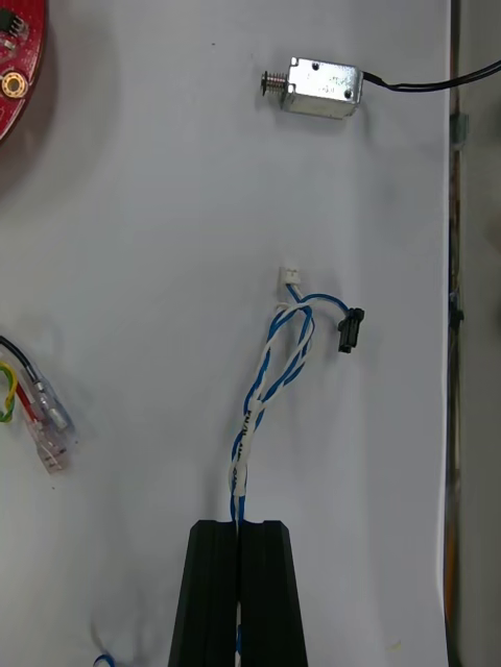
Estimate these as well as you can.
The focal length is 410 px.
range to the point at x=205, y=387: 0.13 meters
3D distance between the point at x=399, y=510 and the point at x=97, y=640: 0.11 meters
the point at x=34, y=619 → the point at x=146, y=389 length: 0.08 meters
the point at x=205, y=387 → the point at x=184, y=510 length: 0.04 meters
camera-to-point at x=97, y=640 distance: 0.13 meters
camera range to the point at x=399, y=510: 0.13 meters
